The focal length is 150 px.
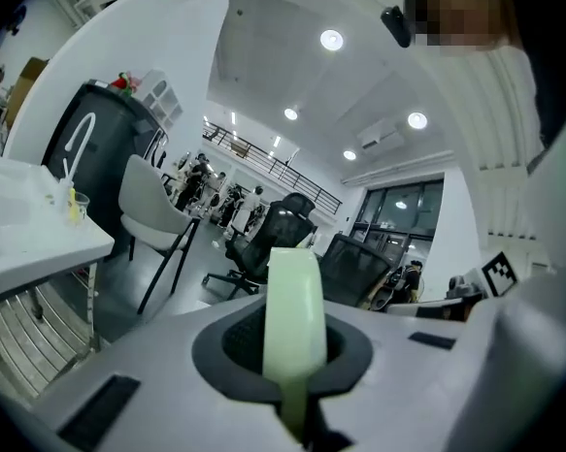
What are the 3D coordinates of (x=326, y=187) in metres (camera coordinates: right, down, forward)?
(2.124, -1.848, 6.828)

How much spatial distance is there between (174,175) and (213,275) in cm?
305.3

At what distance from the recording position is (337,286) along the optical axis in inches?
41.28

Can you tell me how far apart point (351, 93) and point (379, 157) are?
279.6cm

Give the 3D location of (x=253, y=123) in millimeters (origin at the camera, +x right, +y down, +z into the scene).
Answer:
(-1261, -4575, 5618)

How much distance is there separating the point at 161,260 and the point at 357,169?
25.936ft

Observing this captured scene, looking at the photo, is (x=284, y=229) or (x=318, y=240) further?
(x=318, y=240)

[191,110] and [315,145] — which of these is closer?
[191,110]

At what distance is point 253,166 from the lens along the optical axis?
18.362 feet

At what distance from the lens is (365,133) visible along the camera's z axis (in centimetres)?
424.5

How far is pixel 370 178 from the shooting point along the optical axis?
562.4cm

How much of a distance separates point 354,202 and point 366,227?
146.5 centimetres

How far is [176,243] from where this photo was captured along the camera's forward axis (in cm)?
66.2

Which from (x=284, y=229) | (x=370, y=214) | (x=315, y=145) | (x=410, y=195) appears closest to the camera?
(x=284, y=229)

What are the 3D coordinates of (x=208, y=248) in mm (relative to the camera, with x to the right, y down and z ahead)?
(-1196, 375, 2175)

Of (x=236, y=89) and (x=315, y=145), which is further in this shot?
(x=315, y=145)

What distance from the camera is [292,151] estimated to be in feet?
21.724

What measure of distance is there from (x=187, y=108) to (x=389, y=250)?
648.2cm

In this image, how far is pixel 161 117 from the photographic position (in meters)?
1.509

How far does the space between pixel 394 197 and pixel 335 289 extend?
18.379 feet

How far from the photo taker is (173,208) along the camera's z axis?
56.8cm

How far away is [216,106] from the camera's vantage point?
16.302ft

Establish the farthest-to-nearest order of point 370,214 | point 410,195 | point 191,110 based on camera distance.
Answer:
point 370,214 > point 410,195 > point 191,110
